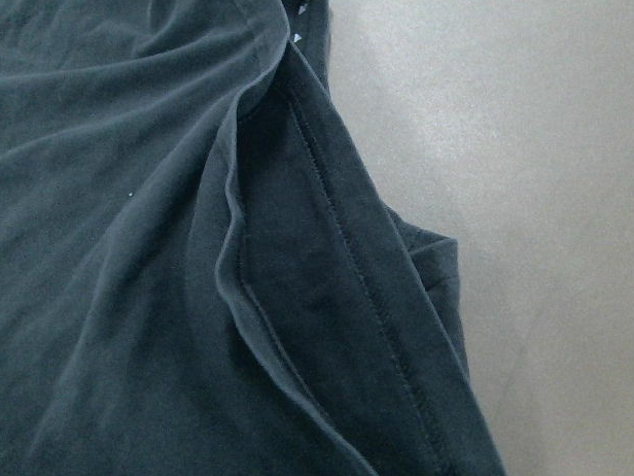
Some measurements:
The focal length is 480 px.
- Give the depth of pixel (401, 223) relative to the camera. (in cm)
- 20.7 centimeters
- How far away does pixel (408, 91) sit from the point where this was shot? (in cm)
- 23.7 centimeters
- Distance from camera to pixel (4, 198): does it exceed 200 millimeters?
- yes
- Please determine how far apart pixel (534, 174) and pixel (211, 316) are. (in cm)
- 15.1 centimeters
